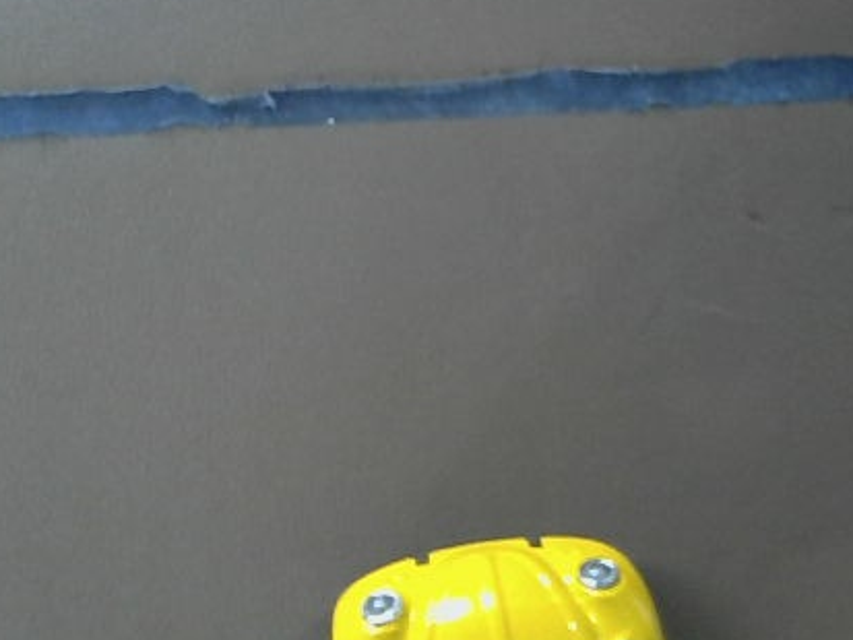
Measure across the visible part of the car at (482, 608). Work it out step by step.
Physical size ≈ 4.6 cm
Edges: (335, 608), (653, 608)
Size in pixels = 653 − 335 = 318 px
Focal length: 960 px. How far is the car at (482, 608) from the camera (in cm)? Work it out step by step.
Depth = focal length × physical size / size in pixels = 960 × 4.6 / 318 = 13.9 cm
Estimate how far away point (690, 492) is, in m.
0.169
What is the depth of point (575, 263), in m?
0.178
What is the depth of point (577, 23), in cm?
19.0
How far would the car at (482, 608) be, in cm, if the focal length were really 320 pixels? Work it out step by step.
Depth = focal length × physical size / size in pixels = 320 × 4.6 / 318 = 4.6 cm
